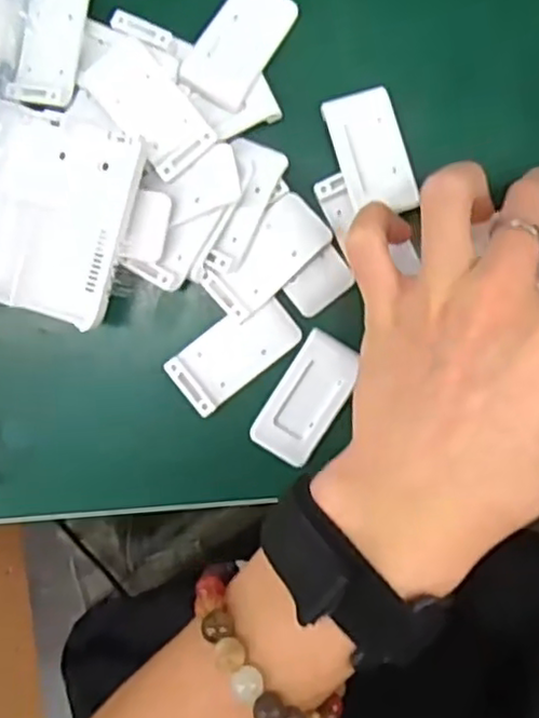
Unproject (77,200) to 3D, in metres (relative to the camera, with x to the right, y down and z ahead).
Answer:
(-0.079, -0.065, 0.286)

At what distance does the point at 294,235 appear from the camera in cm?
29.4

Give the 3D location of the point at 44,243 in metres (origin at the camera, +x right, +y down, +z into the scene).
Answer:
(-0.091, -0.047, 0.283)

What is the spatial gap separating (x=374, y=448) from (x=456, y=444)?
27 millimetres

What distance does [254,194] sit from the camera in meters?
0.289

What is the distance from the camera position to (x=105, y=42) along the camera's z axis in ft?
0.945

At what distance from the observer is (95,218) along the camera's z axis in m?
0.285

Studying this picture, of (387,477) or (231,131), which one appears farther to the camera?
(231,131)

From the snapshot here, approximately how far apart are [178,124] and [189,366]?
0.329 ft

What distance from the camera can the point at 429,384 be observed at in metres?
0.236

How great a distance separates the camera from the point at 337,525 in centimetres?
22.7

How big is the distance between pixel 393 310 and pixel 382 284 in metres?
0.010

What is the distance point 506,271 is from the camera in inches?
9.39

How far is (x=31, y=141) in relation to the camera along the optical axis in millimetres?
286

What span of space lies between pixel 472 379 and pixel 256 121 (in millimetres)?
140

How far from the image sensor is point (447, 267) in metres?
0.244

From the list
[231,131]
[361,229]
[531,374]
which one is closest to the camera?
[531,374]

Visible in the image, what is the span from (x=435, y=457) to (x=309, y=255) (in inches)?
4.20

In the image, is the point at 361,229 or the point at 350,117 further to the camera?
the point at 350,117

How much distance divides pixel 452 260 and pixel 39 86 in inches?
7.12

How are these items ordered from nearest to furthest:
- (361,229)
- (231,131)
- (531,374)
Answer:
(531,374) < (361,229) < (231,131)

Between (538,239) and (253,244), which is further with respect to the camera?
(253,244)

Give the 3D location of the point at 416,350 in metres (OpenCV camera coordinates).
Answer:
(0.051, -0.003, 0.245)
